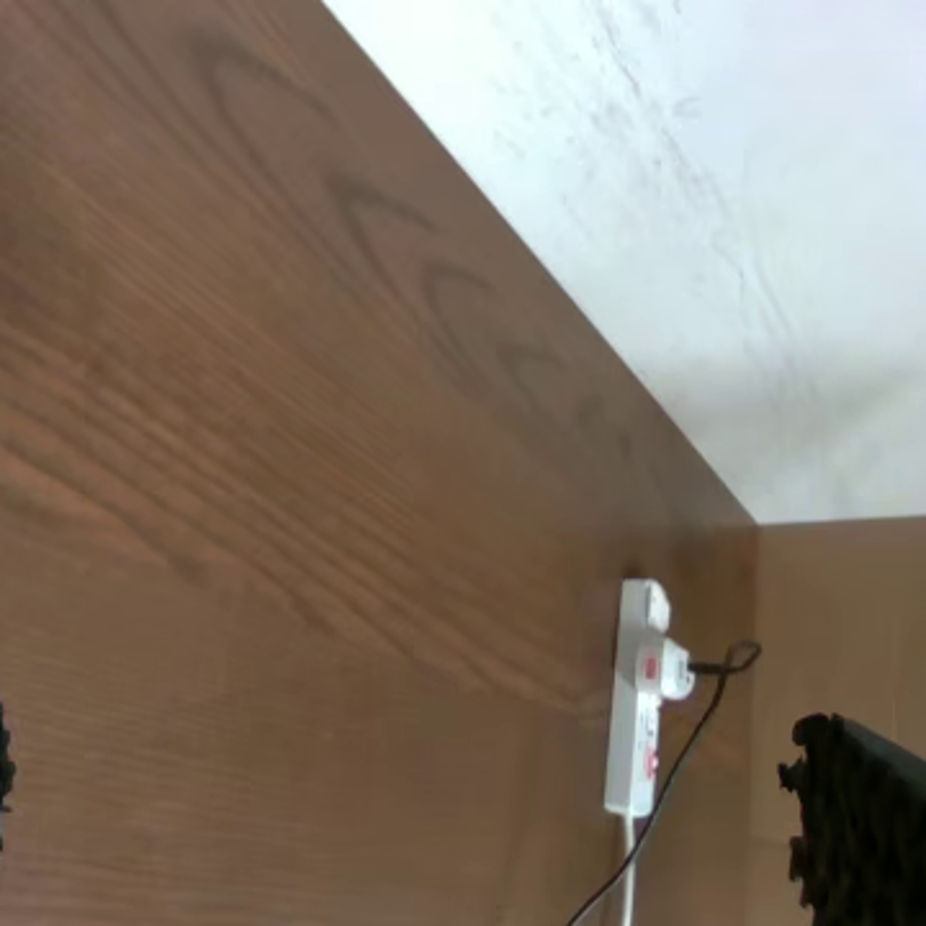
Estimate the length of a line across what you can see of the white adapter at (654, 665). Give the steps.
Actual size ~ 20.4 cm
Edge pixels: (643, 815), (660, 584)
Size in the image = sqrt((660 - 643)**2 + (815 - 584)**2) = 232 px
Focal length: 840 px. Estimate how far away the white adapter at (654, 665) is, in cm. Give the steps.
Depth = focal length * actual size / size in the image = 840 * 20.4 / 232 = 73.9 cm
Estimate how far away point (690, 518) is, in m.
0.963
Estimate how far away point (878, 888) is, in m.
0.083
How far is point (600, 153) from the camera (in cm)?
58.5
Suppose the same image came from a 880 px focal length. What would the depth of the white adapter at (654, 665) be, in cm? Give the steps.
Depth = focal length * actual size / size in the image = 880 * 20.4 / 232 = 77.4 cm
